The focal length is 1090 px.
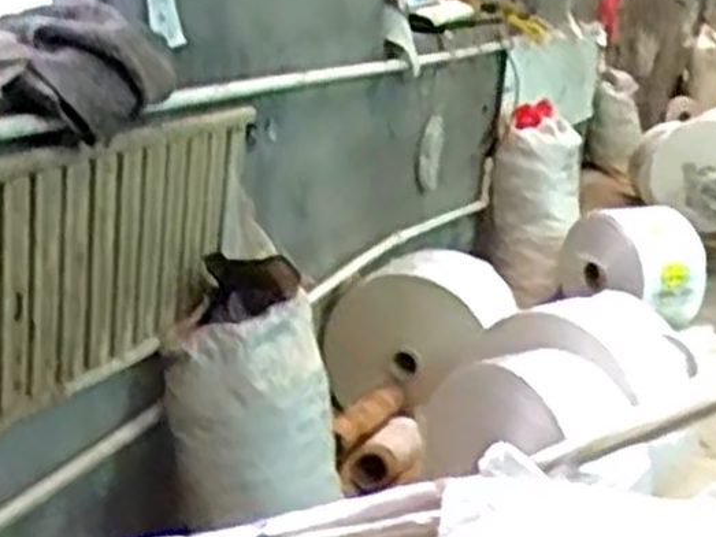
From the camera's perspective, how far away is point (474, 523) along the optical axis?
1.877 ft

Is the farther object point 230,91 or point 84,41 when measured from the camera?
point 230,91

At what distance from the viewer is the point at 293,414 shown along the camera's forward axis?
212.6 centimetres

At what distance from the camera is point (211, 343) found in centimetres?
211.6

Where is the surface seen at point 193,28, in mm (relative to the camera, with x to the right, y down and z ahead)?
(-319, -467, 2098)

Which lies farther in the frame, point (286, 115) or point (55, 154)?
point (286, 115)

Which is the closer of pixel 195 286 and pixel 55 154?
pixel 55 154

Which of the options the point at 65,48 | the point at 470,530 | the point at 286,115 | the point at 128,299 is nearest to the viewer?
the point at 470,530

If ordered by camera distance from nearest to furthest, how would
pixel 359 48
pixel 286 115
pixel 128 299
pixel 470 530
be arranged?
pixel 470 530 → pixel 128 299 → pixel 286 115 → pixel 359 48

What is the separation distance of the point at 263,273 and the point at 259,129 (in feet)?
1.089

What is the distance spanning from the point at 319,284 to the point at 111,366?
86.3 cm

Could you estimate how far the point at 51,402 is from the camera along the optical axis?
1.848 meters

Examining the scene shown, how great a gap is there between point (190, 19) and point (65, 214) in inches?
20.27

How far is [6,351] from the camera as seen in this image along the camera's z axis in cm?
173.9

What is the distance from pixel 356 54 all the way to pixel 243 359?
986 millimetres

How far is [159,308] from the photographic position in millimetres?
2114

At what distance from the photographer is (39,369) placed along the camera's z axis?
1.813 metres

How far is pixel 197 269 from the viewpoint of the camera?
7.107 feet

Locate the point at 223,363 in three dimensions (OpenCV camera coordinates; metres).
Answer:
(-0.260, 0.184, 2.103)

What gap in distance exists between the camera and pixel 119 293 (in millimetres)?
2009

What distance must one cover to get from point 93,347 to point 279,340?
0.376 m

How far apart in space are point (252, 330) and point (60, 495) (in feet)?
1.526

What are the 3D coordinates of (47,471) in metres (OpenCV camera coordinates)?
(-0.541, 0.354, 1.880)
